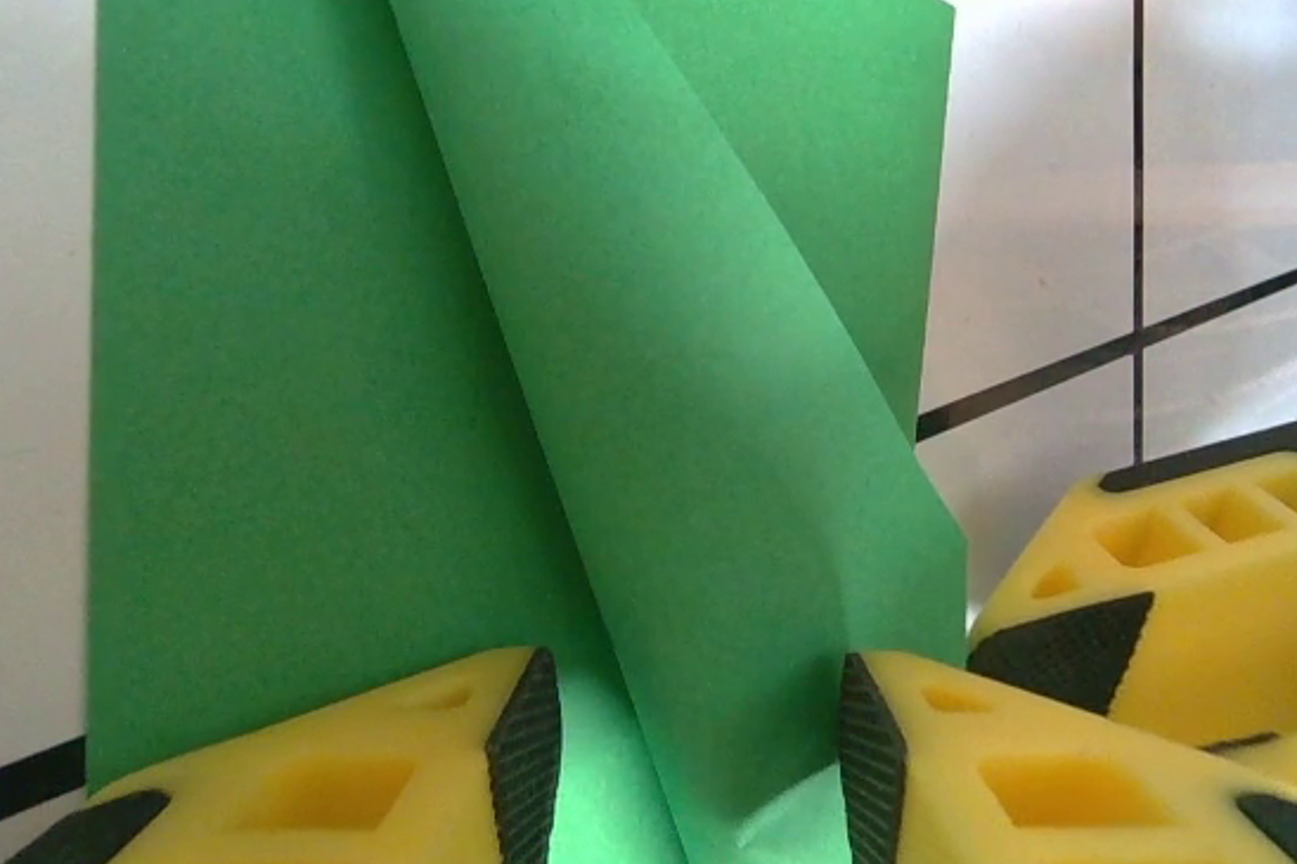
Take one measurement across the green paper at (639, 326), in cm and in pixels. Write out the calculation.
Real size ≈ 3.0 cm
Edge pixels: (517, 370), (807, 267)
Apparent size = √((807 - 517)² + (370 - 267)²) = 308 px
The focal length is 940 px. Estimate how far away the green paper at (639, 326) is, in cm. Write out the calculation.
Depth = focal length · real size / apparent size = 940 · 3.0 / 308 = 9.2 cm
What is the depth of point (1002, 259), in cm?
14.5
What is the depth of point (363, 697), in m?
0.08
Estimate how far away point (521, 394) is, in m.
0.09
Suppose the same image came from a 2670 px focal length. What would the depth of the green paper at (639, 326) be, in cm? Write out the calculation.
Depth = focal length · real size / apparent size = 2670 · 3.0 / 308 = 26.0 cm
